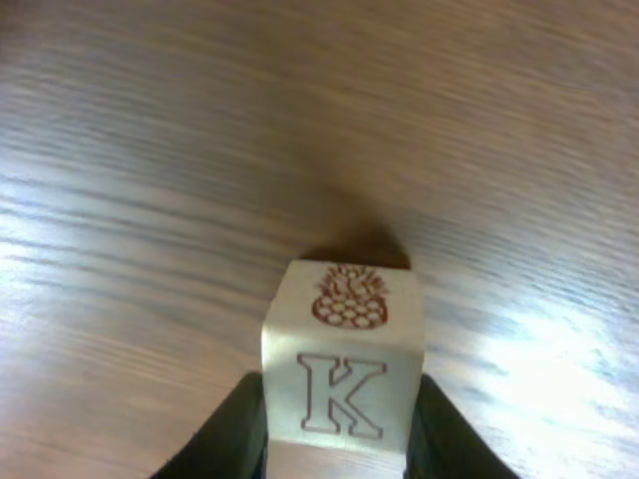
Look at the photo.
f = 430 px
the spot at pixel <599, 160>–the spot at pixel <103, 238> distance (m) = 0.115
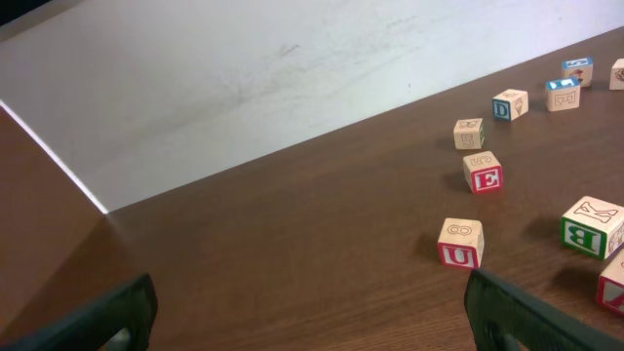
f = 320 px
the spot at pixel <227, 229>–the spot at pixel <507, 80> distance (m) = 0.520
